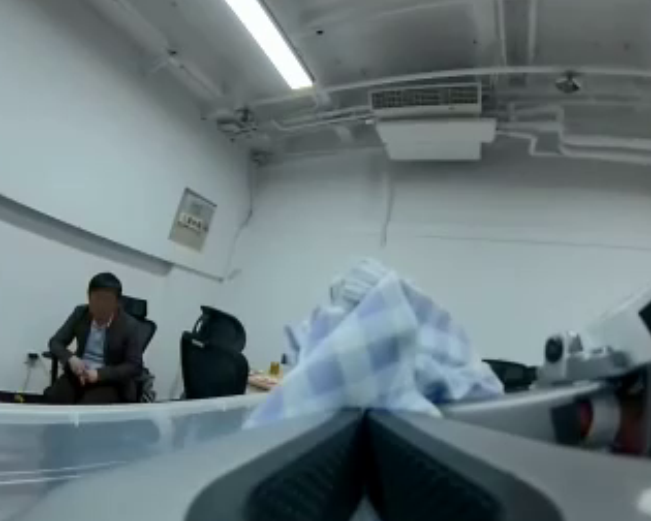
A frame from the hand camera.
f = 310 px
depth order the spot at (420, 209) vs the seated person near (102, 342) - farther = spot at (420, 209)
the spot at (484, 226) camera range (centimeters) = 249.3
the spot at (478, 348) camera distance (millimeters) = 2282
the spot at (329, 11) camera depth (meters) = 2.029
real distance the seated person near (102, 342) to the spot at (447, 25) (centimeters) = 317.9
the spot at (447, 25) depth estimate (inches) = 74.9
